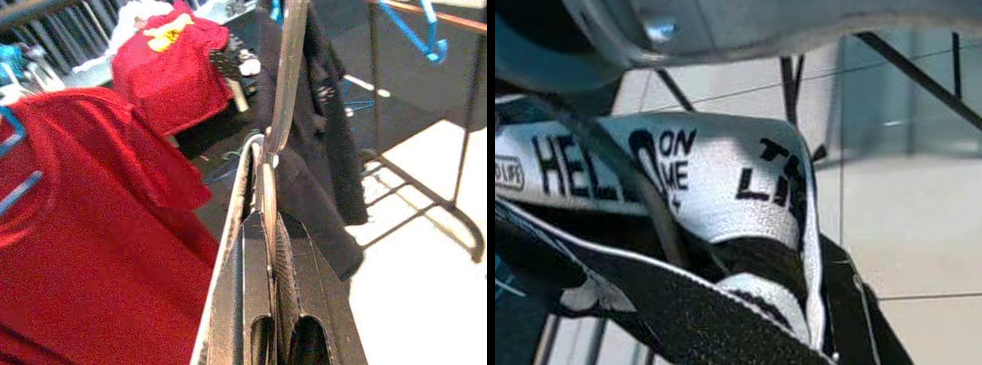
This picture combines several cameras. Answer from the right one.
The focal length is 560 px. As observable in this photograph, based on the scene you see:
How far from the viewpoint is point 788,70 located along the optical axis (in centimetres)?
92.7

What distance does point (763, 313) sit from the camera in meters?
0.060

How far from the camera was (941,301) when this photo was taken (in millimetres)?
914

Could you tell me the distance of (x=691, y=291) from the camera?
0.065m

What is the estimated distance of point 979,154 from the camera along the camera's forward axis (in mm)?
1029

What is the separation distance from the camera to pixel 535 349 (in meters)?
1.181

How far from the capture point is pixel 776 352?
0.062 metres

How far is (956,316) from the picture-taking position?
892mm

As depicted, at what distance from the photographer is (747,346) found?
2.48 inches
